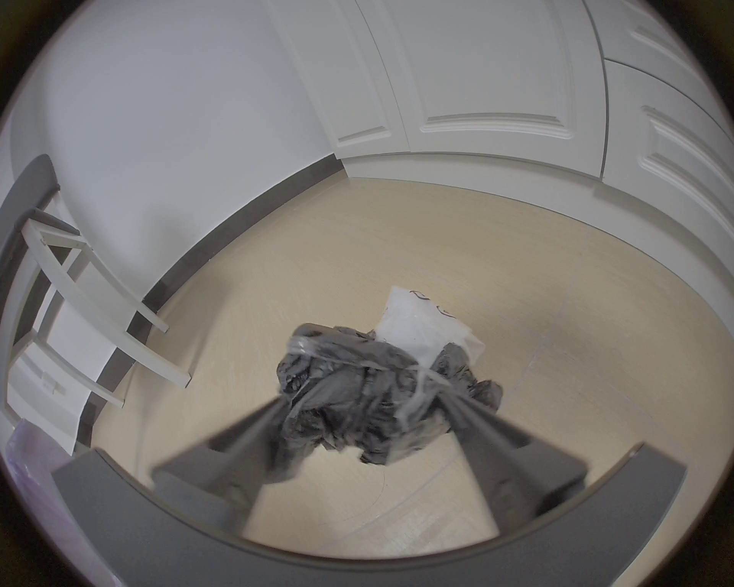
### If you measured from the camera, would point (453, 162) or point (197, 221) be closer?
A) point (197, 221) B) point (453, 162)
B)

### Give the range difference of point (418, 167) relative to point (310, 288).
A) 520 millimetres B) 1098 millimetres C) 116 millimetres D) 246 millimetres
C)

### Along the viewing direction, how far away is point (445, 303)?
A) 225 millimetres B) 108 millimetres C) 467 millimetres D) 52 millimetres
A)

### Point (210, 373) to point (310, 288), how far?
A) 62 millimetres B) 122 millimetres C) 32 millimetres D) 237 millimetres
D)

### Can you estimate how far point (445, 303) is from point (197, 221)?
A) 2697 millimetres B) 1614 millimetres C) 966 millimetres D) 578 millimetres
C)

### From the viewpoint of this shot, is point (210, 373) under 450 millimetres away?
A) No B) Yes
B)

### Estimate the distance that separates point (418, 167) and point (427, 120).
A) 134 millimetres B) 71 millimetres
A)

